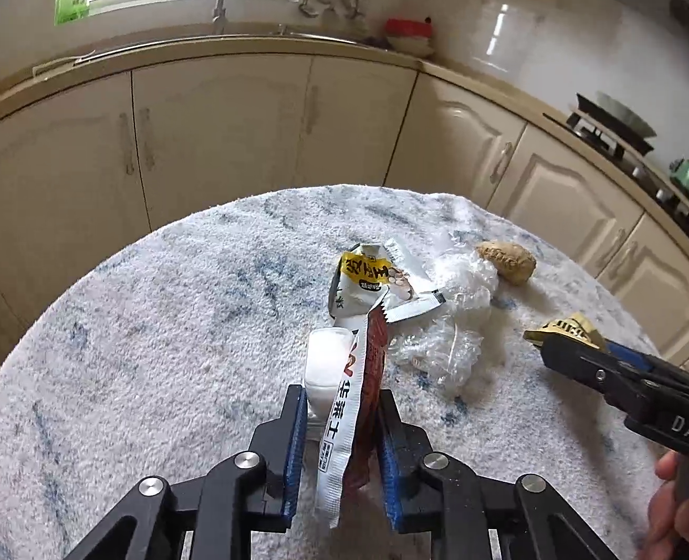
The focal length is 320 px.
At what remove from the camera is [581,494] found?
11.1 centimetres

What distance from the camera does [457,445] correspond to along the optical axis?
0.126 metres

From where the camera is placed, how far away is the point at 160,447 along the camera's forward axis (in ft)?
0.330

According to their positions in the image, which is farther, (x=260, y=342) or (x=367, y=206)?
(x=367, y=206)

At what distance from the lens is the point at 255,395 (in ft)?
0.416

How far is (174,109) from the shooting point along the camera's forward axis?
0.532 meters

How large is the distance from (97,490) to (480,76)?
1723mm

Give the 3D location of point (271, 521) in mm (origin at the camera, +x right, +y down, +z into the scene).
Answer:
(-17, 56, 60)

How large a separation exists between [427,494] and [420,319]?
10.1 centimetres

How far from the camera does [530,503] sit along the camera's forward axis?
0.181 feet

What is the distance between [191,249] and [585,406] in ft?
0.861

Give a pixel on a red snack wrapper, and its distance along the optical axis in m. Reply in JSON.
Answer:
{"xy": [371, 363], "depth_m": 0.105}

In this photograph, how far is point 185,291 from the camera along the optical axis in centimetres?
15.8

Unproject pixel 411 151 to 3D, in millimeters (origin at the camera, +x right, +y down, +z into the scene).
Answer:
(235, -455, 1068)

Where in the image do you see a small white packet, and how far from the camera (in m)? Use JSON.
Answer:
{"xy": [329, 363], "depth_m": 0.117}

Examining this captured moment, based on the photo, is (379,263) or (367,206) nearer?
(379,263)

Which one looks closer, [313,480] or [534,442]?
[313,480]

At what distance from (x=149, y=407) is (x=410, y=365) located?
122 mm

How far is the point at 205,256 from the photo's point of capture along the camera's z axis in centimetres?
17.8
